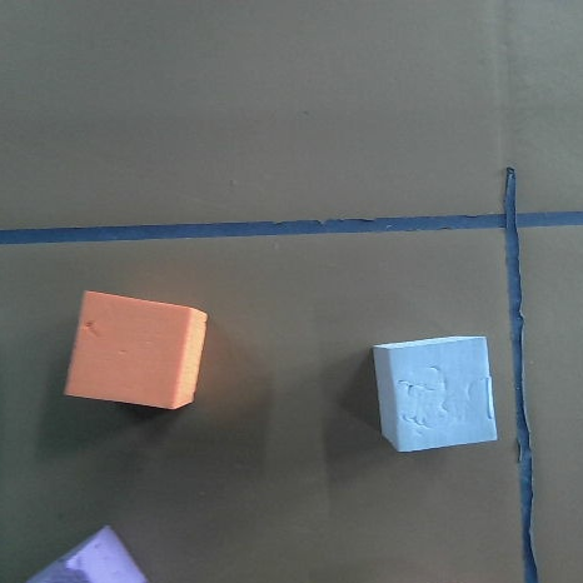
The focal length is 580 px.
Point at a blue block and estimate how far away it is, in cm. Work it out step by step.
Location: (434, 382)
Edge pixels: (379, 399), (490, 387)
Span in the image = sqrt((490 - 379)^2 + (399 - 387)^2) = 112 px
Physical span: about 6.9 cm
Depth = focal length * physical span / span in the image = 580 * 6.9 / 112 = 35.7 cm
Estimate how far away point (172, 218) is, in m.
0.398
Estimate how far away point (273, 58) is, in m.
0.409
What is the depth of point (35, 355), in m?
0.388
